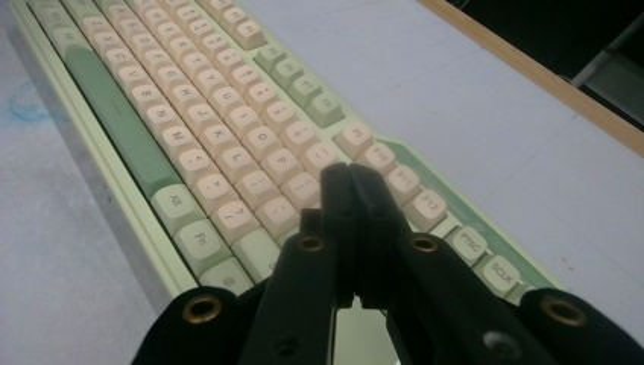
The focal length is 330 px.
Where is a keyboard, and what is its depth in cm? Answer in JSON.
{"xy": [216, 125], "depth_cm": 18.6}
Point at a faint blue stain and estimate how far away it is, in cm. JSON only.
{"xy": [28, 110], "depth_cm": 19.9}
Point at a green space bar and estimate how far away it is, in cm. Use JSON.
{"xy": [152, 171], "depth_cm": 16.0}
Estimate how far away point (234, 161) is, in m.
0.171
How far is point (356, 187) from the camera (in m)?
0.096
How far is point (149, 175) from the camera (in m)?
0.158
